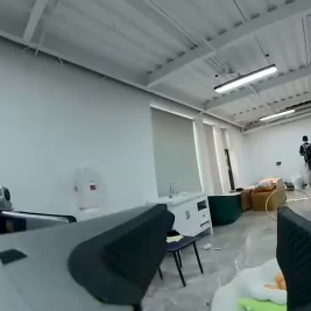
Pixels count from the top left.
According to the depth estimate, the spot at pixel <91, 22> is 6 feet from the camera.
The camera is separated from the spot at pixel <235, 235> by 9 feet.
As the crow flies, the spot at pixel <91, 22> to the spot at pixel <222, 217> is 13 feet.
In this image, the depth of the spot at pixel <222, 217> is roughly 11 feet.
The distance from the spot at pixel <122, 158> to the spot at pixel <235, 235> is 7 feet.
